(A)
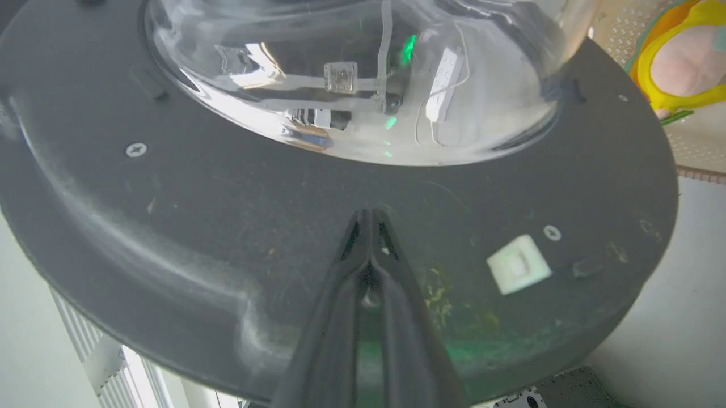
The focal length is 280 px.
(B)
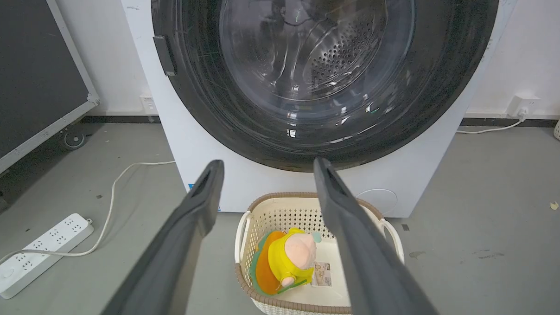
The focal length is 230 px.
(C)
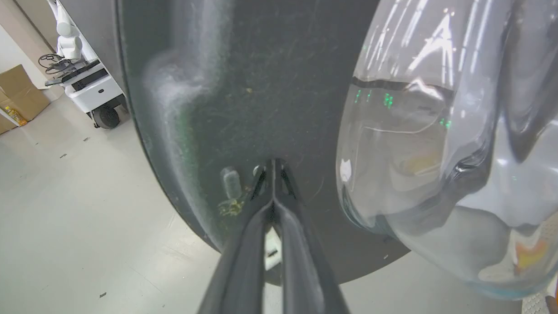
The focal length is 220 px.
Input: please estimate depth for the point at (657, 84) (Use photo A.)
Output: Roughly 12.0 inches.
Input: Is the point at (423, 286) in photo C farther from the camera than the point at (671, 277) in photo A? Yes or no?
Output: Yes.
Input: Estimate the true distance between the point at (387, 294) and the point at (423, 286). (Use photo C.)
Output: Roughly 3.1 inches.
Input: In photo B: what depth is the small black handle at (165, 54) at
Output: Roughly 13.3 inches.
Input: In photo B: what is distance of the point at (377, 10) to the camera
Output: Roughly 13.8 inches.
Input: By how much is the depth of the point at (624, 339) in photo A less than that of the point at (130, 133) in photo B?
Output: 23.3 inches.
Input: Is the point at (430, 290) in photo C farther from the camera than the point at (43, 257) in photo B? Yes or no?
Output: No.
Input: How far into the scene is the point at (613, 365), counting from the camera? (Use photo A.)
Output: Roughly 18.9 inches.
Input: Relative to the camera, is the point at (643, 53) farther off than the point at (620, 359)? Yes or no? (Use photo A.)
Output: No.
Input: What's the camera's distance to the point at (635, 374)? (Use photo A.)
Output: Roughly 17.5 inches.
